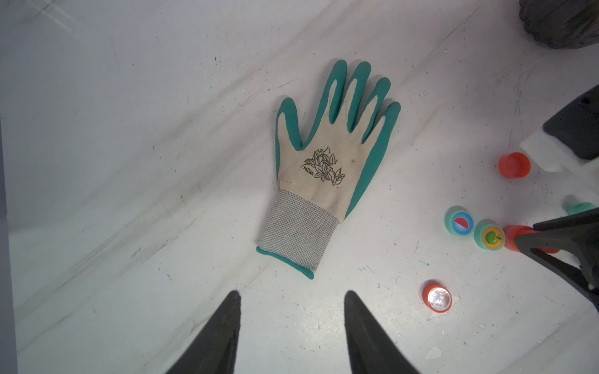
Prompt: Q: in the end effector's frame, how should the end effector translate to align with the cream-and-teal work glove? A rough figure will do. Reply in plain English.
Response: Roughly 36 mm right and 2 mm up.

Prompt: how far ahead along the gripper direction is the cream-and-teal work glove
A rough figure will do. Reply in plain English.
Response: Still 158 mm.

